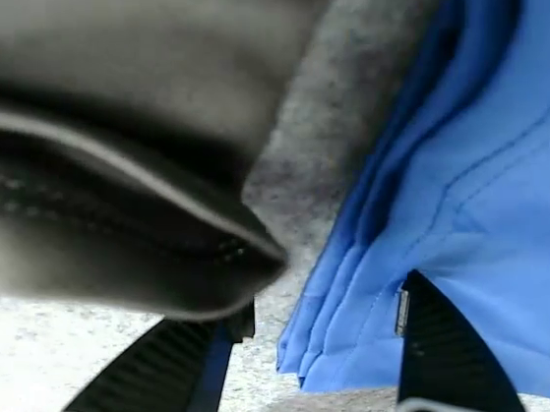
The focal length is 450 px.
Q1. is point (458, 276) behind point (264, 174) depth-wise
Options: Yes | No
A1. Yes

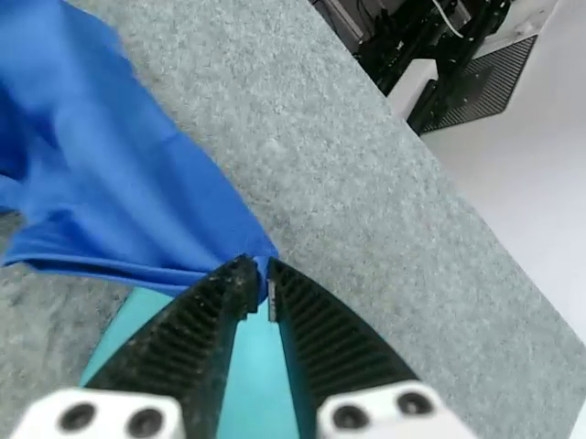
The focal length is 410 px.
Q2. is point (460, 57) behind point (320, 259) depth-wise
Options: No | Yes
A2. Yes

